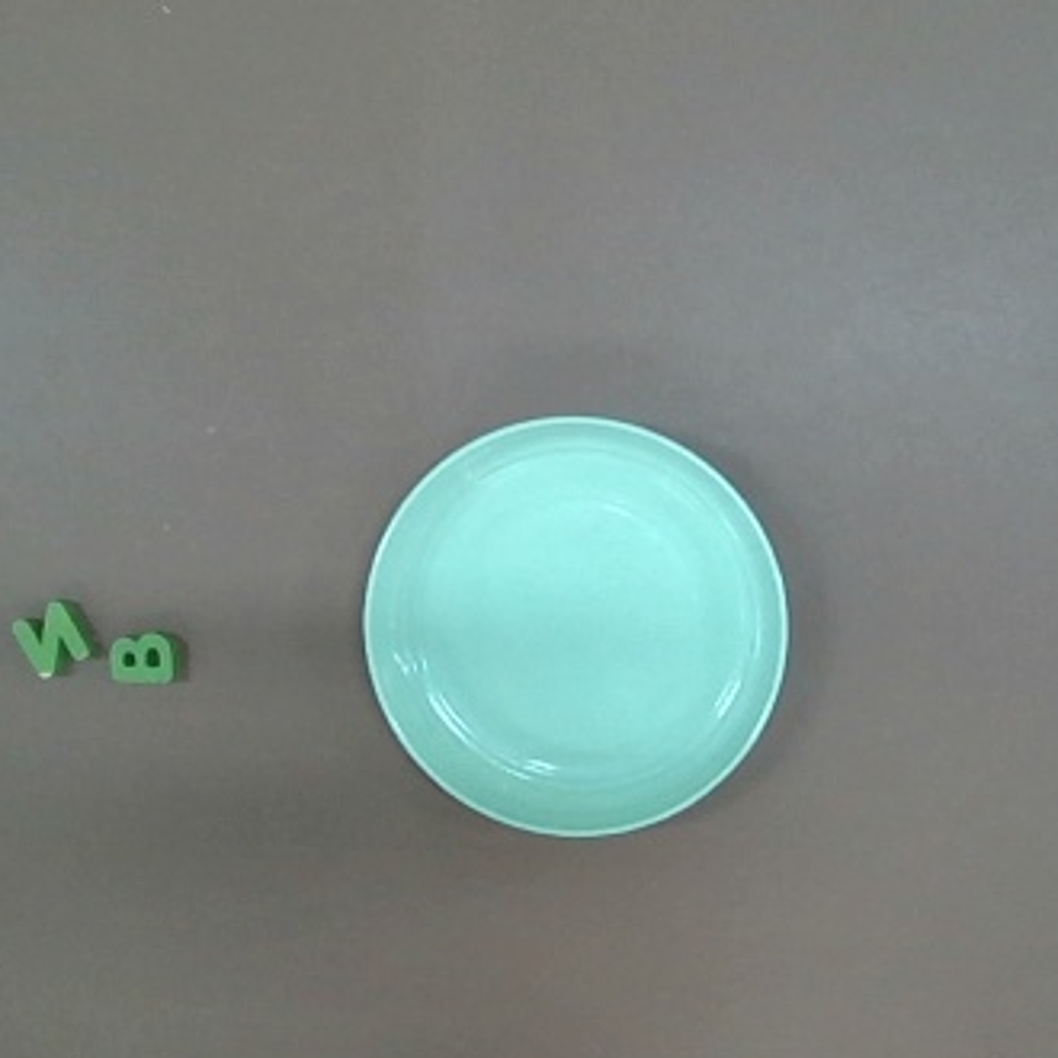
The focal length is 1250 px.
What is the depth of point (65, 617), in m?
0.60
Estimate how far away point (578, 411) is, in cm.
58.9
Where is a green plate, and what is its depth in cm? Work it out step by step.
Position in the image: (575, 629)
Opposite edges: (363, 628), (790, 628)
Apparent size = 790 - 363 = 427 px
Real size ~ 19.9 cm
Distance = focal length * real size / apparent size = 1250 * 19.9 / 427 = 58.3 cm
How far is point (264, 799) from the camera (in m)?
0.62
